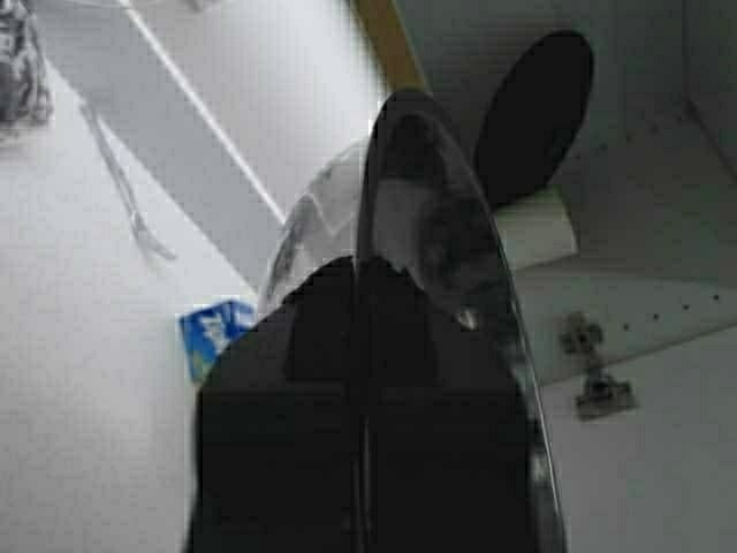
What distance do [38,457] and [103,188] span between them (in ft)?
0.854

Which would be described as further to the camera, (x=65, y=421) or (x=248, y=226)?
(x=248, y=226)

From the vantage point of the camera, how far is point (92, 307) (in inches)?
22.57

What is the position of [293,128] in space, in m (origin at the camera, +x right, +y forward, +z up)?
(-0.084, 0.860, 0.191)

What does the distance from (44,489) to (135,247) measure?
25.7 cm

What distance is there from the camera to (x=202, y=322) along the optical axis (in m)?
0.723

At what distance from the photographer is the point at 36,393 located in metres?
0.483

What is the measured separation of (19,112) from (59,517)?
28.4cm

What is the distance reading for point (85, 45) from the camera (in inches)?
25.31

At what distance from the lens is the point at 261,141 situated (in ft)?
2.789

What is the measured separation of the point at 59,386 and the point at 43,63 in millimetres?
243

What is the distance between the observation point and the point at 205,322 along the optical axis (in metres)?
0.726

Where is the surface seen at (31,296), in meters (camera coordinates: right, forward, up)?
(-0.223, 0.507, 0.000)

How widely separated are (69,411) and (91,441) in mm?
28

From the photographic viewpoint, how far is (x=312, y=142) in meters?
0.883

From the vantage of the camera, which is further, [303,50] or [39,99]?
[303,50]

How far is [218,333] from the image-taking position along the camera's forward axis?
0.733m

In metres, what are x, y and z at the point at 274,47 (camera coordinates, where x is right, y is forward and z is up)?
(-0.092, 0.761, 0.250)

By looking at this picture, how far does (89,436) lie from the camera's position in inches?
20.49

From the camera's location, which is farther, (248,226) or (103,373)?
(248,226)

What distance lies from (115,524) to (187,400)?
0.535ft
